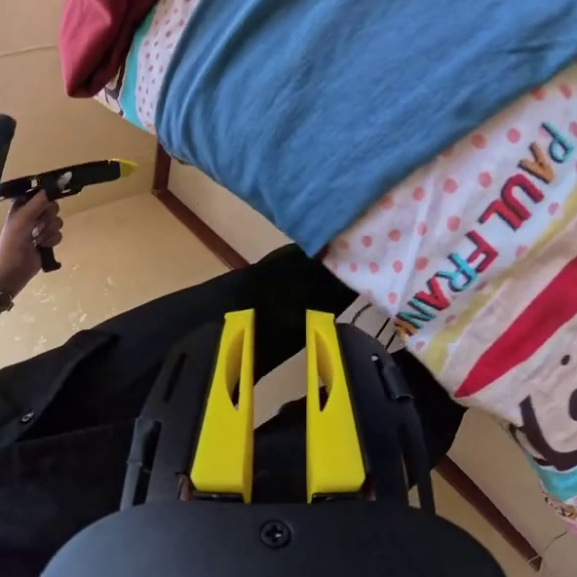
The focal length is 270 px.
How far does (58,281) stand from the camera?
0.818 meters

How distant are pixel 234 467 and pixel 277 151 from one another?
201mm

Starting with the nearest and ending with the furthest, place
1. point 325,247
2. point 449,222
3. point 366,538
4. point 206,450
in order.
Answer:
point 366,538 < point 206,450 < point 449,222 < point 325,247

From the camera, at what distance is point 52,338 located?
2.203 ft

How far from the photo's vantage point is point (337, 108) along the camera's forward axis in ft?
0.511

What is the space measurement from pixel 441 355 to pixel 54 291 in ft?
3.773

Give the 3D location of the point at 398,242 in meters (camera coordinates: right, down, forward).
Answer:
(0.072, -0.032, 0.172)

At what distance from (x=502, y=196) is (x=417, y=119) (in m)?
0.063

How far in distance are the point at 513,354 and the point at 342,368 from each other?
138mm

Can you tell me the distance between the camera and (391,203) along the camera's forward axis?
16.5 centimetres

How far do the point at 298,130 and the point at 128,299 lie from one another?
95.1cm

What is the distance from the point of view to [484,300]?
0.145 metres

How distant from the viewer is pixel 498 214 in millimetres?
126

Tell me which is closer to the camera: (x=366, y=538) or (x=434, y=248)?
(x=366, y=538)

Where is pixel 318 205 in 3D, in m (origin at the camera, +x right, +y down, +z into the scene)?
(0.022, -0.061, 0.195)

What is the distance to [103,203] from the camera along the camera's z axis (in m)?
1.183

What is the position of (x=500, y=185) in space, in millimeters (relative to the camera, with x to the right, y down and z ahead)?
(117, -61, 121)

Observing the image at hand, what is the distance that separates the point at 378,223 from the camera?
0.176m

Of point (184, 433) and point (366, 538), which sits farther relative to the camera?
point (184, 433)

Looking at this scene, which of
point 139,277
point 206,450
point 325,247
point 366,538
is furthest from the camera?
point 139,277

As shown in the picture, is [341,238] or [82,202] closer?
[341,238]

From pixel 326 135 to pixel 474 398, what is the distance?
21.1cm

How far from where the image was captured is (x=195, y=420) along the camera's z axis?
2.67 inches
